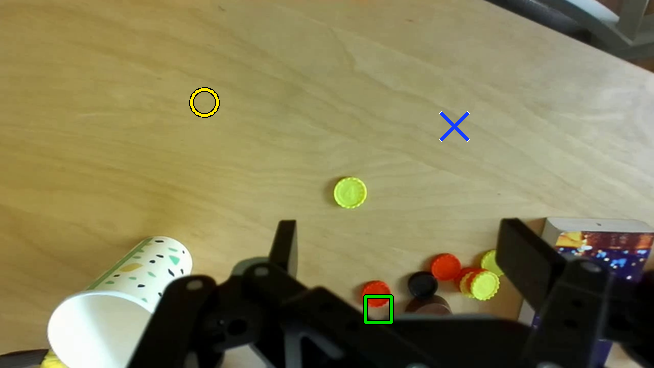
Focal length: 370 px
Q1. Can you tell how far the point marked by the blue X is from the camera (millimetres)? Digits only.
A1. 343

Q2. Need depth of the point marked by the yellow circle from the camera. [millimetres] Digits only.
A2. 332

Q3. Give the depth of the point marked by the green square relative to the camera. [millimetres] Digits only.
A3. 414

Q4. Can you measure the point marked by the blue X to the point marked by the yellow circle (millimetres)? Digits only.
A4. 227

